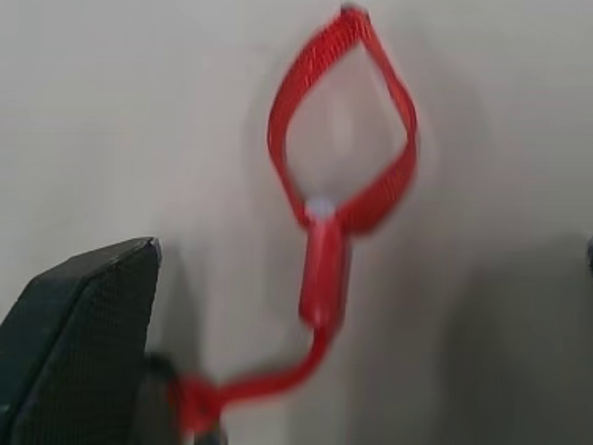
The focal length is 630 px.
How long would a straight line from the red keychain located at (328,185) to the spot at pixel (587,175) be?
1) 20.5 cm
2) 4.7 cm
3) 12.6 cm
4) 7.7 cm
2
From the camera, how far is the red keychain located at (328,185)?
1) 11.7 cm
2) 19.7 cm
3) 33.1 cm
1
Looking at this photo, what's the depth of the spot at pixel (57,341)?
1) 14.4 cm
2) 6.7 cm
2
Give me the range from the camera to the spot at pixel (481,286).
1) 10.5 cm
2) 15.0 cm
3) 7.3 cm
1
How far apart are the spot at pixel (196,256) and the spot at pixel (242,275) in real space, point to point?
1.0 cm
